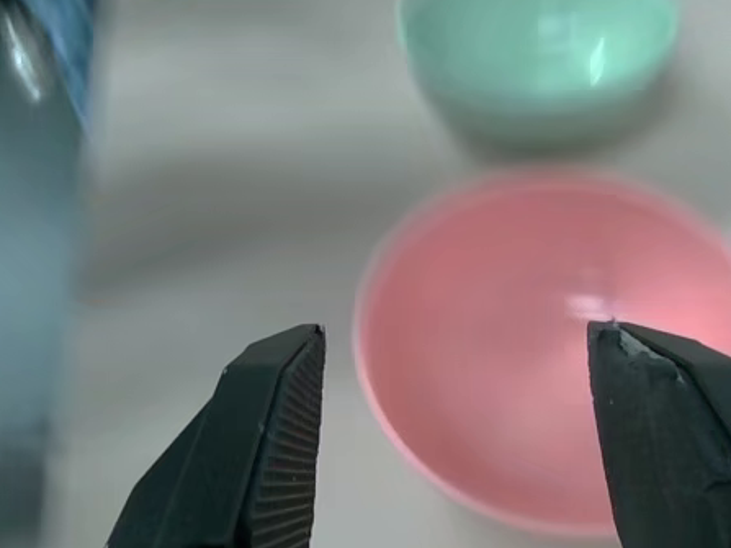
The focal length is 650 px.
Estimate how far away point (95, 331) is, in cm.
29.3
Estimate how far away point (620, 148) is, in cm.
32.5
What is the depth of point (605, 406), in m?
0.095
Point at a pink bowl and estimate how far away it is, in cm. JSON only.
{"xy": [550, 264], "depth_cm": 27.0}
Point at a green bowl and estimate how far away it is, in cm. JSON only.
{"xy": [540, 44], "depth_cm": 36.7}
